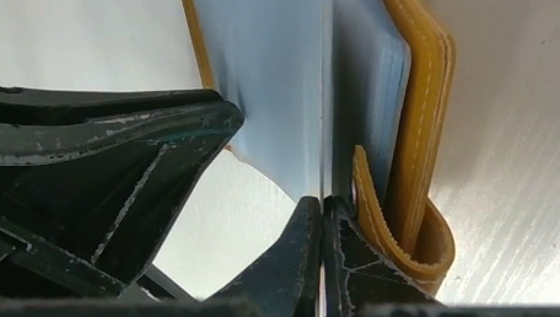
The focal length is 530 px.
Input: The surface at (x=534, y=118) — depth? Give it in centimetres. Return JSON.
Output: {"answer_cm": 14.3}
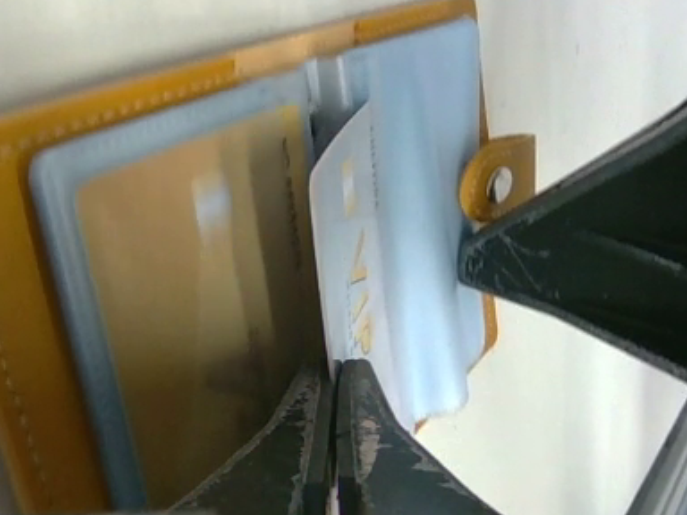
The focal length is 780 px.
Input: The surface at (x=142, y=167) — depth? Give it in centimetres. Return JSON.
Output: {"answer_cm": 11.2}
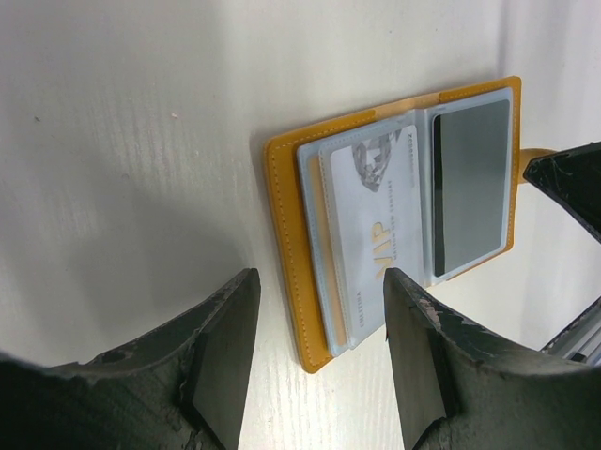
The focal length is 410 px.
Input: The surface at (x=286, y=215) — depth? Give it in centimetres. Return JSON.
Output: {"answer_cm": 15.1}
